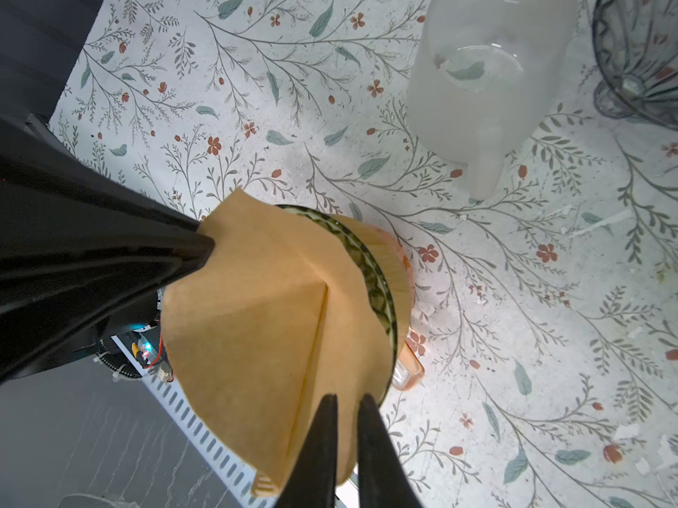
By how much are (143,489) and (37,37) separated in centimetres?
53.5

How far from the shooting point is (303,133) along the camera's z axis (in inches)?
10.90

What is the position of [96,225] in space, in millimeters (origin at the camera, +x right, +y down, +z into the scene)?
(-60, -7, 73)

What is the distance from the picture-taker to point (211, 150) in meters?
0.311

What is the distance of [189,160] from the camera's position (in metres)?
0.320

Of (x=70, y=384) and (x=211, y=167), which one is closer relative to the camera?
(x=211, y=167)

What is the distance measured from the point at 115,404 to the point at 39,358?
36.5 cm

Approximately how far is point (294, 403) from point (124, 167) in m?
0.364

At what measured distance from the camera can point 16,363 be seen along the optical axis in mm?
78

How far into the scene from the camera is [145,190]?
34.1 cm

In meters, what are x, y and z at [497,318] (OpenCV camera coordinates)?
(0.129, 0.049, 0.227)

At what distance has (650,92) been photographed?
0.629ft

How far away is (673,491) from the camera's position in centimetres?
19.4

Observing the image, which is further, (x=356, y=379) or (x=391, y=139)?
(x=391, y=139)

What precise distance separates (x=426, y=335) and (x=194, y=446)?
27.8 centimetres

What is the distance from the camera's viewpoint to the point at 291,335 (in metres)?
0.145

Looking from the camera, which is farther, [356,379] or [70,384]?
[70,384]
